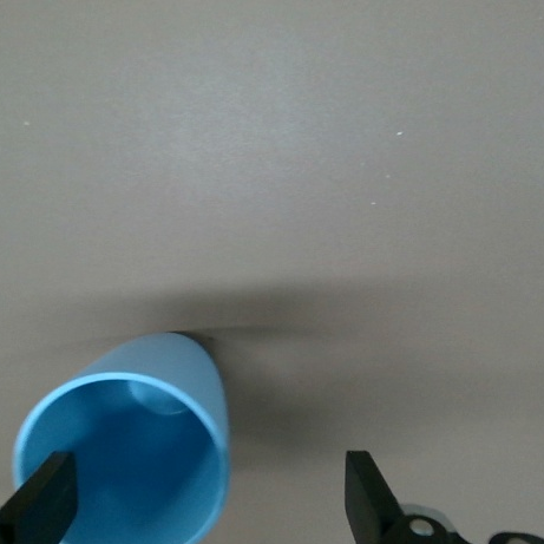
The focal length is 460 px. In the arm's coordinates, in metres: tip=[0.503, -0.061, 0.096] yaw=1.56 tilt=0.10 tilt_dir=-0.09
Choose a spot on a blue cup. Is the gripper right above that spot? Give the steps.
Blue cup: at (141, 418)
Spot straight below the gripper: (221, 386)
Gap right in the picture ≈ -0.045 m
Gap up in the picture ≈ -0.022 m
Picture right, in the arm's axes = (cos(yaw), sin(yaw)) = (cos(1.56), sin(1.56)) = (0.011, 1.000)
Picture up, in the arm's axes = (-sin(yaw), cos(yaw)) = (-1.000, 0.011)
Move = gap right · picture right + gap up · picture up = -0.045 · (0.011, 1.000) + (-0.022) · (-1.000, 0.011) = (0.022, -0.045) m
New position = tip + move = (0.503, -0.061) + (0.022, -0.045) = (0.525, -0.106) m
Length of the move = √(0.022² + (-0.045)²) = 0.050 m
Lined up (within 0.02 m)? 0.050 ≥ 0.02, so no
